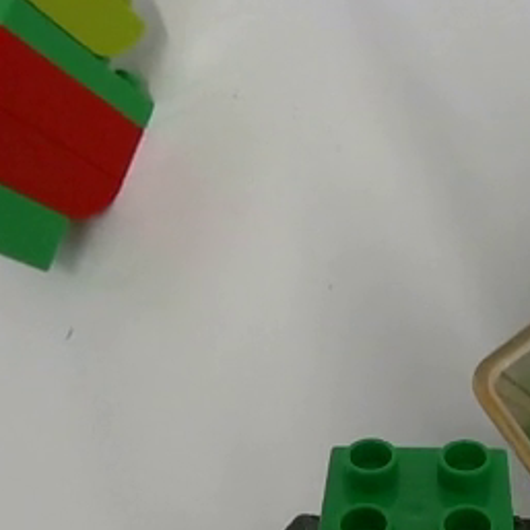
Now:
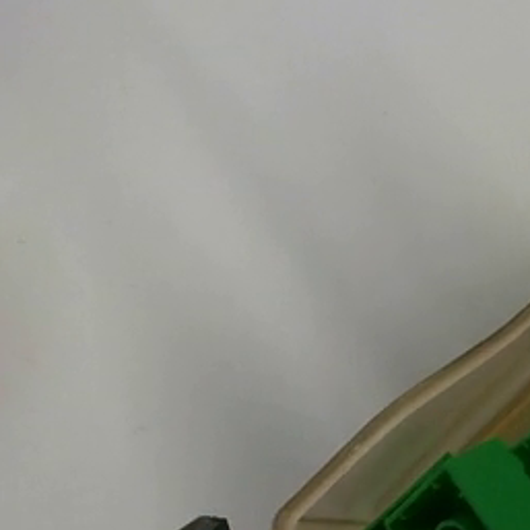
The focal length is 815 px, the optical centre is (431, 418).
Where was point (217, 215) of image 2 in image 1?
[429, 85]
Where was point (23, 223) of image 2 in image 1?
[239, 78]
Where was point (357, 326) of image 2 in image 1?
out of view
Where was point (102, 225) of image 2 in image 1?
[314, 86]
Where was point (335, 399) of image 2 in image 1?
[524, 282]
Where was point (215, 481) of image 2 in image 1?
[394, 349]
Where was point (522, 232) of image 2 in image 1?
out of view
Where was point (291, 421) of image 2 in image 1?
[477, 299]
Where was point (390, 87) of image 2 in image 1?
out of view
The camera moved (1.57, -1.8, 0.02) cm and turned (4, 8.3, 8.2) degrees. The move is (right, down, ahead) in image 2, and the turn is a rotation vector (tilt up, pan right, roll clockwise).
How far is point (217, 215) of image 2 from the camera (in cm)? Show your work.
Match in image 1: (429, 85)
Lens distortion: small
Corrected for the turn = (429, 85) rotated by (-4, -8.3, -8.2) degrees = (269, 157)
Shift in y = 157 - 215 = -58 px
Pixels from centre = 157 - 418 = -261 px
Depth = (focal length * move down - pixels from centre * move ahead) / shift = (815 * (-1.8) - (-261) * 0.02) / (-58) = (-1467 - (-5.22)) / (-58) = -1461.78 / (-58) = 25.2 cm
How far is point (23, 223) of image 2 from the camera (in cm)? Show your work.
Match in image 1: (239, 78)
Lens distortion: small
Corrected for the turn = (239, 78) rotated by (-4, -8.3, -8.2) degrees = (71, 168)
Shift in y = 168 - 223 = -55 px
Pixels from centre = 168 - 418 = -250 px
Depth = (focal length * move down - pixels from centre * move ahead) / shift = (815 * (-1.8) - (-250) * 0.02) / (-55) = (-1467 - (-5)) / (-55) = -1462 / (-55) = 26.6 cm
